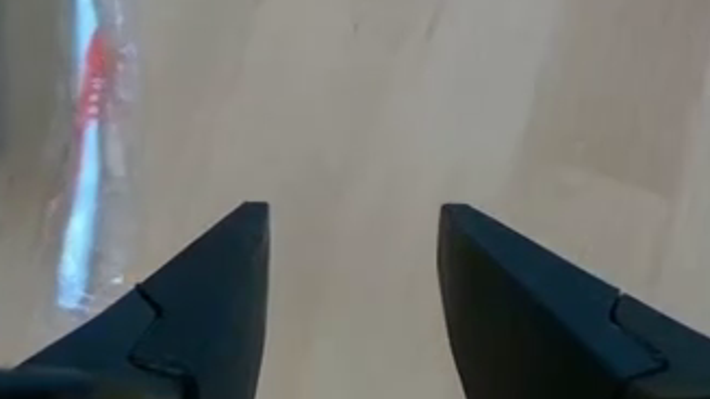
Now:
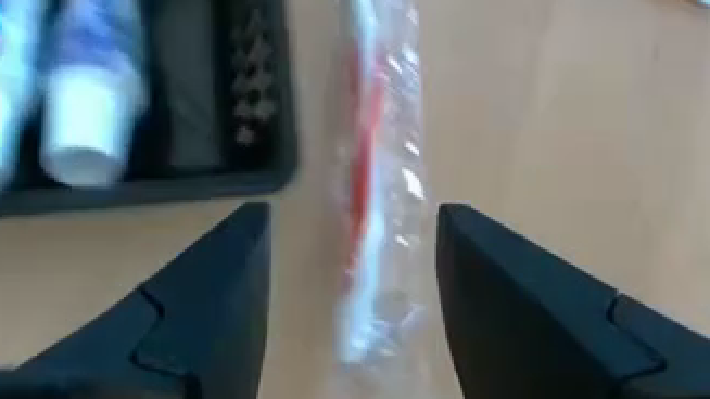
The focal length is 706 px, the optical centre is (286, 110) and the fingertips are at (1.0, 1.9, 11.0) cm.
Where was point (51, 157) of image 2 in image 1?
out of view
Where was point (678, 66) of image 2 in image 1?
[375, 33]
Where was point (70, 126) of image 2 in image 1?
out of view
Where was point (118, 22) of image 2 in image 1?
out of view
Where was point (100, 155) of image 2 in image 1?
out of view
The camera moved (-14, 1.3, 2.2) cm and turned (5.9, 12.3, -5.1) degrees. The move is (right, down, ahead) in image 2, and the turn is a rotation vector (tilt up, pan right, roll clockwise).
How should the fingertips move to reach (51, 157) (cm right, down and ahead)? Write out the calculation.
In image 1: out of view, so can't triangulate
Estimated depth ≈ 14.5 cm
Right of the camera = (x − centre x) × depth / focal length = (51 − 286) × 14.5 / 706 = -4.8 cm
Down from the camera = (y − centre y) × depth / focal length = (157 − 110) × 14.5 / 706 = 1.0 cm
Offset = (right, down, depth) − fingertips = (-4.8, 1.0, 14.5) − (1.0, 1.9, 11.0) = (-5.8, -0.9, 3.5) cm
Between the fingers? no
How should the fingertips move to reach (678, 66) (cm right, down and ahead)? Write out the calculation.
In image 1: (375, 33)
Lens distortion: small
With the camera's turn undone = (375, 33) rotated by (-5.9, -12.3, 5.1) degrees = (226, 108)
Shift in x = 226 − 678 = -452 px
Pixels from centre = 226 − 286 = -60 px
Depth = (focal length × move right − pixels from centre × move ahead) / shift = (706 × (-14) − (-60) × 2.2) / (-452) = (-9884 − (-132)) / (-452) = -9752 / (-452) = 21.6 cm
Right of the camera = (x − centre x) × depth / focal length = (678 − 286) × 21.6 / 706 = 12.0 cm
Down from the camera = (y − centre y) × depth / focal length = (66 − 110) × 21.6 / 706 = -1.3 cm
Offset = (right, down, depth) − fingertips = (12.0, -1.3, 21.6) − (1.0, 1.9, 11.0) = (11.0, -3.2, 10.6) cm
Between the fingers? no
